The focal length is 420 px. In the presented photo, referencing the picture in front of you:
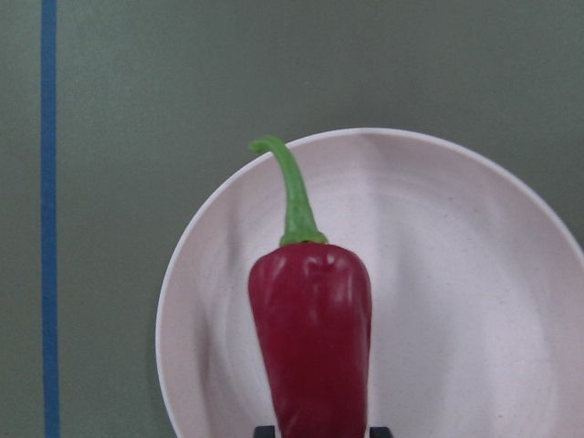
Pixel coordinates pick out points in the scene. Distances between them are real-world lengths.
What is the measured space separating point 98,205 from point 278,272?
14.8 cm

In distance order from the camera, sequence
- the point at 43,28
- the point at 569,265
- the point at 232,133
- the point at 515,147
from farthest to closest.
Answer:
1. the point at 43,28
2. the point at 232,133
3. the point at 515,147
4. the point at 569,265

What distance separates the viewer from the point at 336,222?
209 millimetres

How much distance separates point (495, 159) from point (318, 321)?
0.417 ft

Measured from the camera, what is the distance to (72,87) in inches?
9.67

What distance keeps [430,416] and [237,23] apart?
0.731 feet

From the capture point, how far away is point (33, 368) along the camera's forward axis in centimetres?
24.7

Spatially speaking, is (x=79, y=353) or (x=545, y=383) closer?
(x=545, y=383)

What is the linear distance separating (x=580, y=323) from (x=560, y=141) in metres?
0.08

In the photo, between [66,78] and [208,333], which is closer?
[208,333]

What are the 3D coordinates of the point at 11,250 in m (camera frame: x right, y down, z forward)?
(-0.167, 0.018, 0.251)

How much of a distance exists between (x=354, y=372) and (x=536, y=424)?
103mm

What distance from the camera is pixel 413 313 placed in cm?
20.3

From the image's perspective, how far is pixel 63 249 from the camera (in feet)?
0.80

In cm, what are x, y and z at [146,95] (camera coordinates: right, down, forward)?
(-8.2, -7.0, 23.8)

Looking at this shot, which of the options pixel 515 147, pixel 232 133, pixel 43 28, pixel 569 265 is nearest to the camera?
pixel 569 265

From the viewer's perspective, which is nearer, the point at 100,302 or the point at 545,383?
the point at 545,383

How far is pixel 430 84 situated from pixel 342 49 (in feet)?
0.16

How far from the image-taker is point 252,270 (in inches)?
6.00

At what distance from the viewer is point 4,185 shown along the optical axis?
252 millimetres

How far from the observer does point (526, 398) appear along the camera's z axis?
192 mm

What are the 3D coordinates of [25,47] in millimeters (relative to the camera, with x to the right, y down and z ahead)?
(-160, -104, 252)

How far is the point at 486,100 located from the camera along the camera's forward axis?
20.6 centimetres
